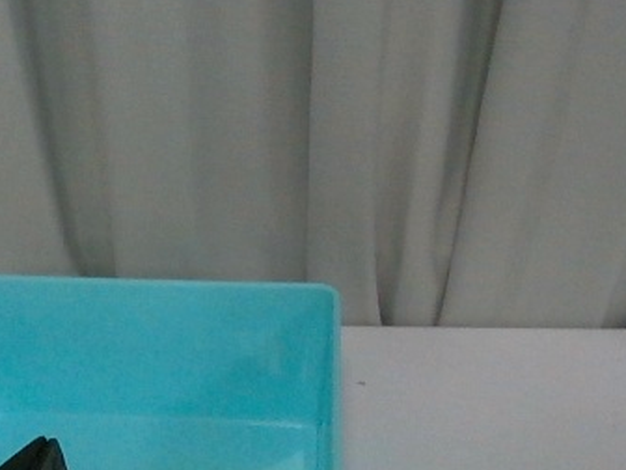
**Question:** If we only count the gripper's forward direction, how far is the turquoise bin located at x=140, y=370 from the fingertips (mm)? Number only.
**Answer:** 303

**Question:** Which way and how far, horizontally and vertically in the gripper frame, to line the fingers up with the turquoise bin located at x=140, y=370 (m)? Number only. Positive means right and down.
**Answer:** (-0.100, 0.211)

